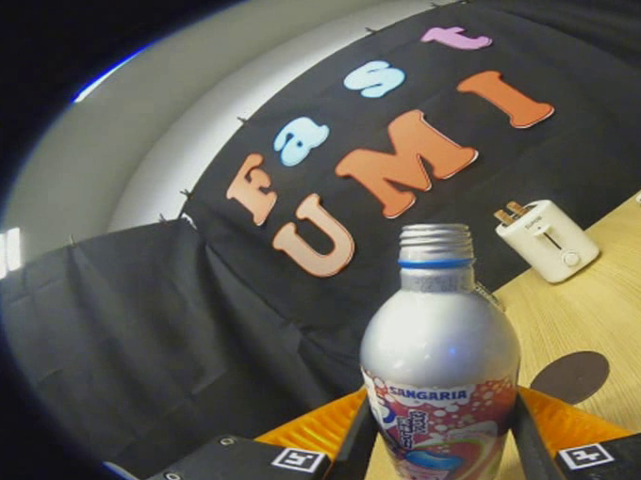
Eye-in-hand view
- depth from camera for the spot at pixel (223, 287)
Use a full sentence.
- From the viewpoint of this photo, the spot at pixel (223, 287) is 107.0 cm away.
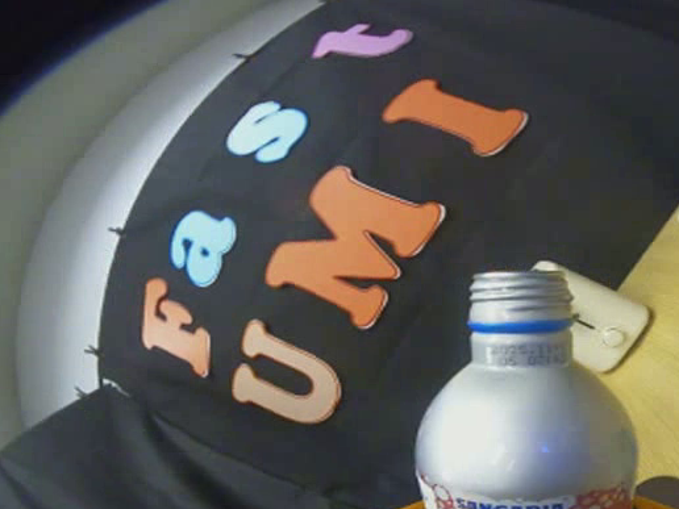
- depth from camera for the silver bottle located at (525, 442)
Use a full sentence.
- From the viewpoint of this photo, the silver bottle located at (525, 442) is 7.9 cm away.
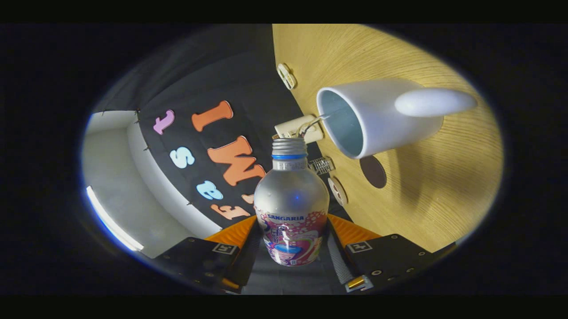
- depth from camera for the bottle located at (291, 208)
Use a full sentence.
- From the viewpoint of this photo, the bottle located at (291, 208) is 9.5 cm away.
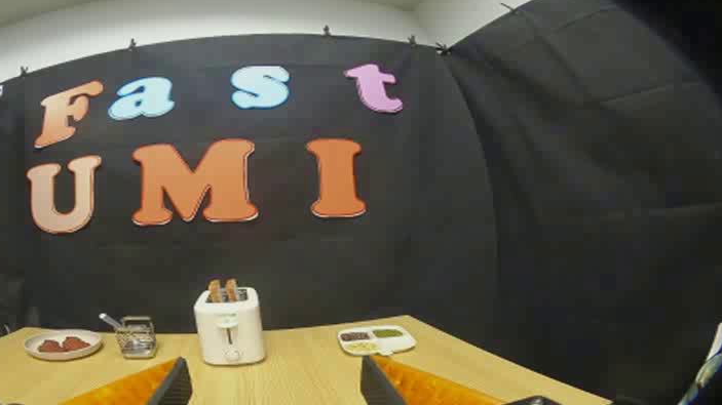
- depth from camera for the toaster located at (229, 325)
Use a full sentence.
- From the viewpoint of this photo, the toaster located at (229, 325) is 51.2 cm away.
